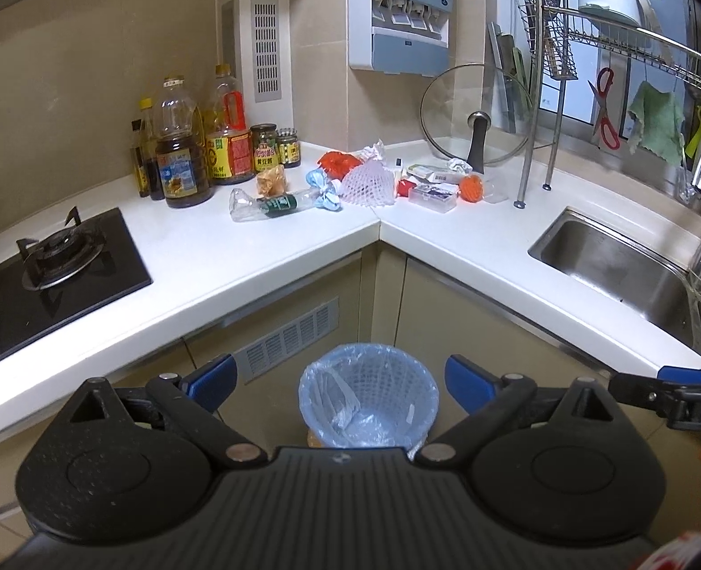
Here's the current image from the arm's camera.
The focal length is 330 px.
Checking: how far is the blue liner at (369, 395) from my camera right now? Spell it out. seven hundred millimetres
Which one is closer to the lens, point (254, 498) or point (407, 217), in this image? point (254, 498)
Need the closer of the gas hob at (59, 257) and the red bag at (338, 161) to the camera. the gas hob
